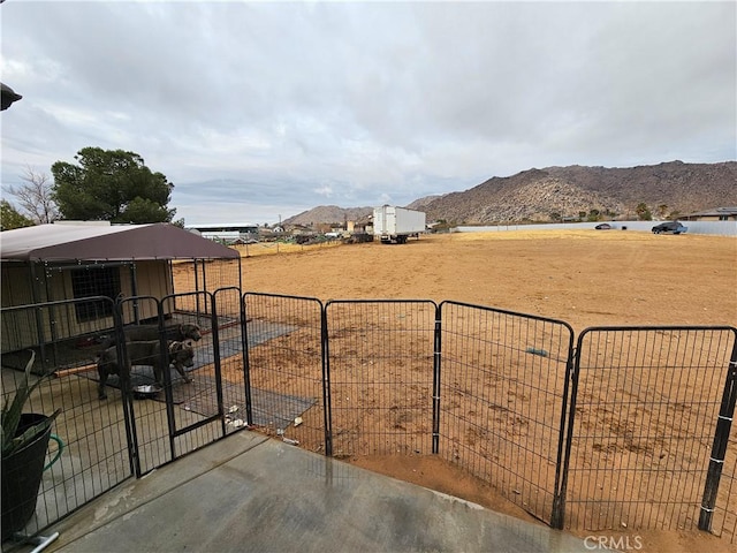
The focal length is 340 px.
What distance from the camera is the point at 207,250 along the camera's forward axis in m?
7.89

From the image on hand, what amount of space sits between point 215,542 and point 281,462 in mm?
832

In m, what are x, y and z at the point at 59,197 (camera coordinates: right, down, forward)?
(-20.13, -5.14, 22.44)

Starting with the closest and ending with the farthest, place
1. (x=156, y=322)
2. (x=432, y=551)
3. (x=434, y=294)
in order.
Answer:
(x=432, y=551) → (x=156, y=322) → (x=434, y=294)

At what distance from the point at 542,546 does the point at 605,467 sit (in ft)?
4.54

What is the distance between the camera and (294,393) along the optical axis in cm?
452

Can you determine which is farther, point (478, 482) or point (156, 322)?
point (156, 322)

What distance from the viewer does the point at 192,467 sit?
295 cm

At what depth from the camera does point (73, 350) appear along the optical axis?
264 inches

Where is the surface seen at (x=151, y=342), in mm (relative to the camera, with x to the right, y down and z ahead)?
(-2822, 861, 4480)

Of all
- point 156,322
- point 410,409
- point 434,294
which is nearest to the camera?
point 410,409

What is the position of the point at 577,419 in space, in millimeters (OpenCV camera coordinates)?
(2340, 1605, 3859)

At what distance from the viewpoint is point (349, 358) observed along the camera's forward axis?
5.80 meters

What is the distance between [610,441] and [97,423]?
543 cm

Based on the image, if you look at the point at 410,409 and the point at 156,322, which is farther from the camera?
the point at 156,322

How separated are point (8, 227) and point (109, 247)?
61.6 ft

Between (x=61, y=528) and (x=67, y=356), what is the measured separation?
17.3 feet

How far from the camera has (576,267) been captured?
16.2m

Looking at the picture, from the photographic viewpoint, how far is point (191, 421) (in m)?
3.78

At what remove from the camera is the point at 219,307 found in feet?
33.8

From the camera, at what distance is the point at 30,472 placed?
2242 mm

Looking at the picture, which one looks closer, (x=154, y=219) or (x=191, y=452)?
(x=191, y=452)

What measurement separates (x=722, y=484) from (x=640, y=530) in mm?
1183
